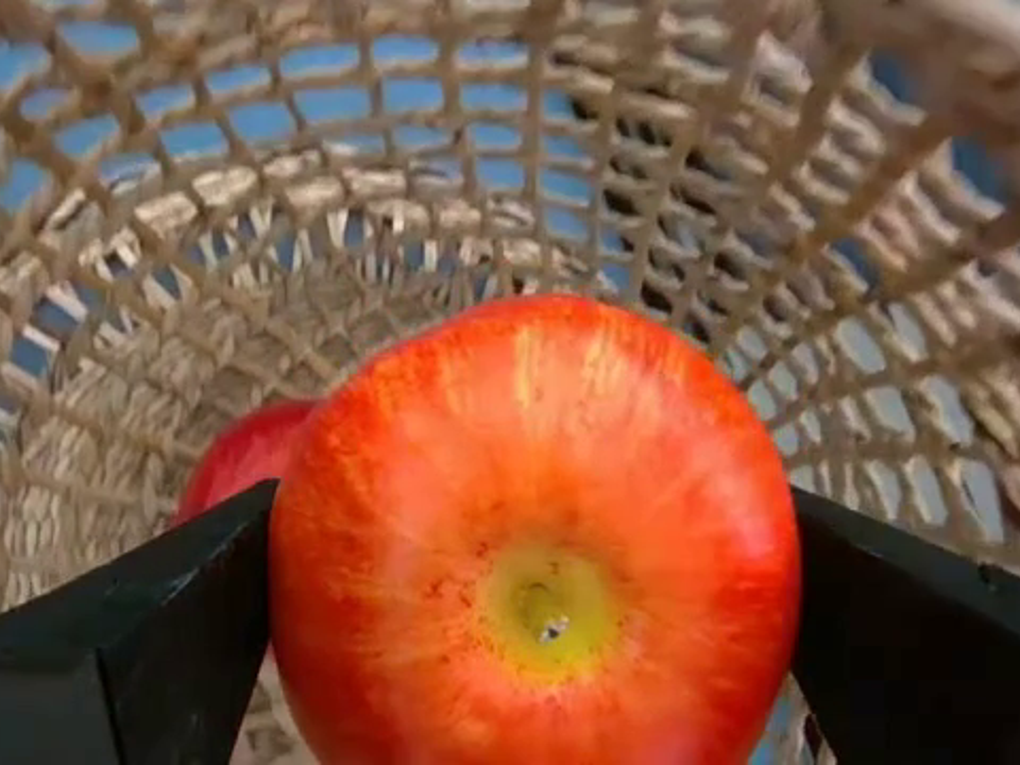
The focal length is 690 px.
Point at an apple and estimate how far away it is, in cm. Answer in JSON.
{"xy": [536, 540], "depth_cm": 7.7}
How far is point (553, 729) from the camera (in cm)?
7.4
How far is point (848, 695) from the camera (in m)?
0.08
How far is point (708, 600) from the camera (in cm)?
7.6
